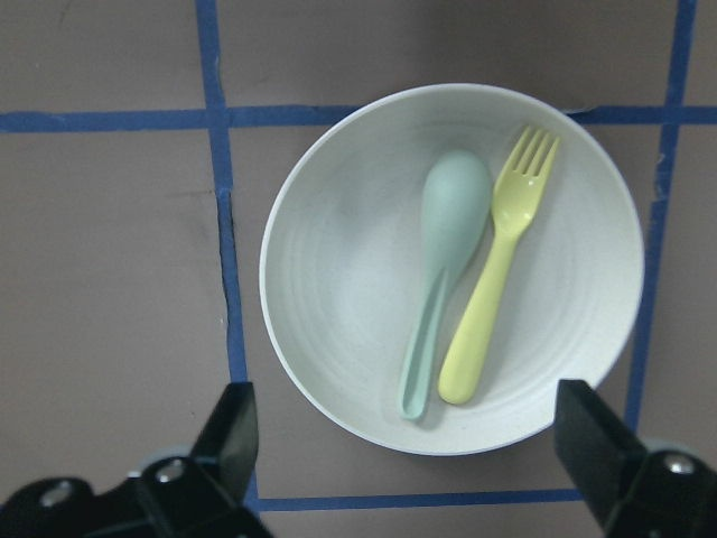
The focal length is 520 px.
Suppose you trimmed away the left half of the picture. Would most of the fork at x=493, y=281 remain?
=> yes
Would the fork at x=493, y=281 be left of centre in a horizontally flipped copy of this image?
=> yes
